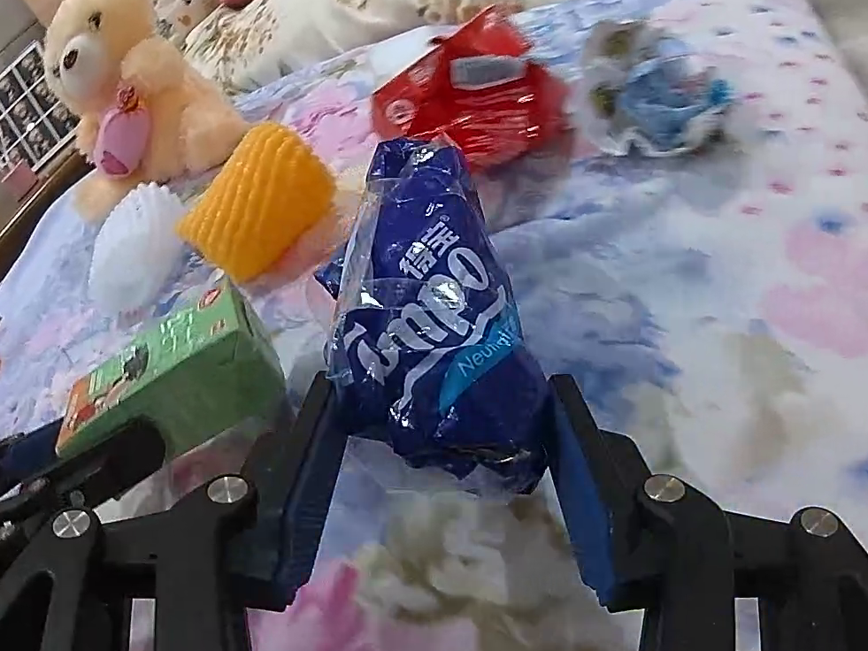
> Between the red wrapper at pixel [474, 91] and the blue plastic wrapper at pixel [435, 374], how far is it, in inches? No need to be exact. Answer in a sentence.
A string stretched from the blue plastic wrapper at pixel [435, 374] to the red wrapper at pixel [474, 91] would measure 6in.
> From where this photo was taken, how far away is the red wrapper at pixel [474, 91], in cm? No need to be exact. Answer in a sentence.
The red wrapper at pixel [474, 91] lies at roughly 22cm from the camera.
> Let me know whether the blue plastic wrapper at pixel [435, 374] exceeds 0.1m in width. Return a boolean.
false
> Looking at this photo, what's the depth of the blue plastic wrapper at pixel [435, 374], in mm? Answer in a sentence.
The camera sees the blue plastic wrapper at pixel [435, 374] at a depth of 103mm.
